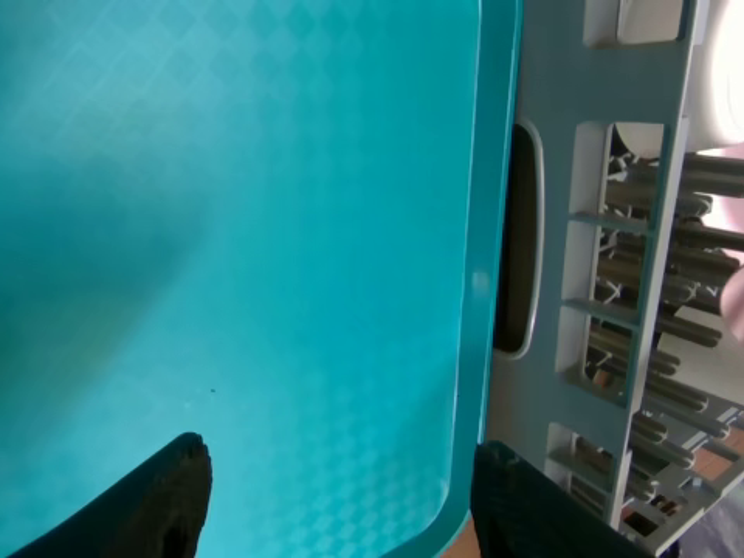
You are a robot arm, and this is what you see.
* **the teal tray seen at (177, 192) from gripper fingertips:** 6.0 inches
